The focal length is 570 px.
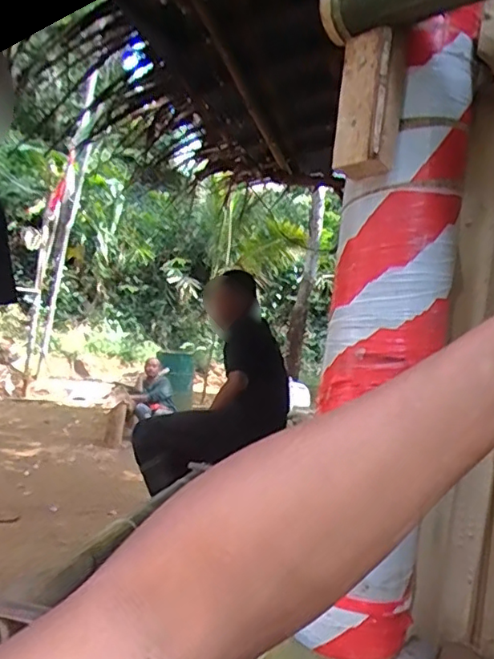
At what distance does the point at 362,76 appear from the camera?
53.8 centimetres

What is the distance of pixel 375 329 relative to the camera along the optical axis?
0.52 meters

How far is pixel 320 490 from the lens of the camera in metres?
0.24

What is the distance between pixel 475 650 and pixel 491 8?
2.144 ft

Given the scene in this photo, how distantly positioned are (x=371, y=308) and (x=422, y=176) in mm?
134

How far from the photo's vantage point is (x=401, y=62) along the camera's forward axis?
1.747ft

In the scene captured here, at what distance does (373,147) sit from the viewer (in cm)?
50.6

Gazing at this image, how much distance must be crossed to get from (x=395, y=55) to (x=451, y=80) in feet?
0.20

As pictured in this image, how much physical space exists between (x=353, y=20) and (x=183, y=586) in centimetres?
52.4

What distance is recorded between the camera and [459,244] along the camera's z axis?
598mm

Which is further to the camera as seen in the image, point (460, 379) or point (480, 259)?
point (480, 259)

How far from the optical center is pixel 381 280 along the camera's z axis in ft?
1.73

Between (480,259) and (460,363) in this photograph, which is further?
(480,259)

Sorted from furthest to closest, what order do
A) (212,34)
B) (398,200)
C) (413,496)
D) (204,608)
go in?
1. (212,34)
2. (398,200)
3. (413,496)
4. (204,608)

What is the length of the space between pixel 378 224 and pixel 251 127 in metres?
2.23

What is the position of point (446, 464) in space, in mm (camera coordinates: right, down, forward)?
(91, 62, 254)

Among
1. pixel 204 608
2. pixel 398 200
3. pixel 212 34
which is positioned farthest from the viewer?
pixel 212 34

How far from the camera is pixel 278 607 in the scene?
0.745 ft

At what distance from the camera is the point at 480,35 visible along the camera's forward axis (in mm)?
554

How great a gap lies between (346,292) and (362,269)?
1.04 inches

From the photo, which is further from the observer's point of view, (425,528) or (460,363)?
(425,528)

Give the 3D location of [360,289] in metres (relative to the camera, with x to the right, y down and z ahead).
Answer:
(0.109, -0.038, 0.543)

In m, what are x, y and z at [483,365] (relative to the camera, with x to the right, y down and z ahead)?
(0.110, 0.017, 0.261)
